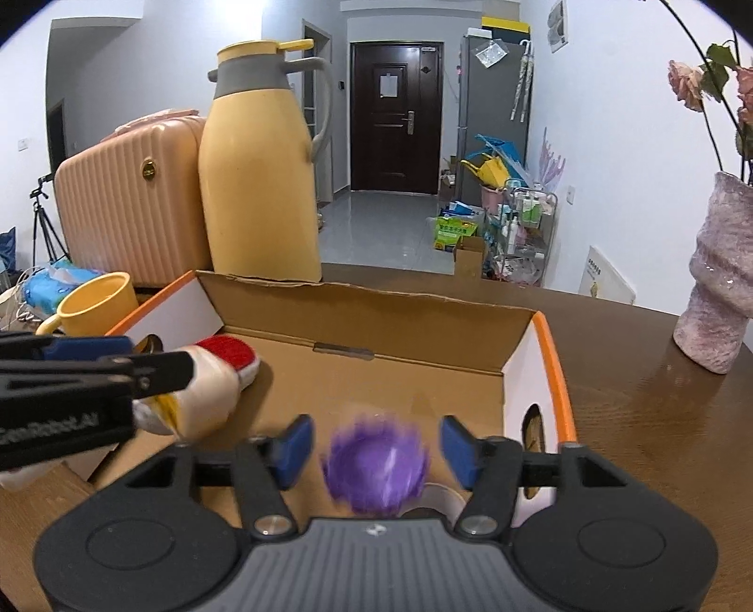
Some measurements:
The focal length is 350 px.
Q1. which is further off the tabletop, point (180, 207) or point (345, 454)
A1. Point (180, 207) is higher.

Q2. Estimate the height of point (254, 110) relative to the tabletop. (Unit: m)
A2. Its height is 0.222 m.

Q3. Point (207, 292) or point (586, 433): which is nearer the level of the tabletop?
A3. Point (586, 433) is lower.

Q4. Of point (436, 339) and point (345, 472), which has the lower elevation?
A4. Point (436, 339) is lower.

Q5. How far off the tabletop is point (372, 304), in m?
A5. Its height is 0.051 m.

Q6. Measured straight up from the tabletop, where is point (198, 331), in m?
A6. Its height is 0.016 m.

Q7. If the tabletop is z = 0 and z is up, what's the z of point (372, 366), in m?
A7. Its height is 0.000 m.

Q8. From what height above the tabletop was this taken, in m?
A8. The camera is at 0.194 m.

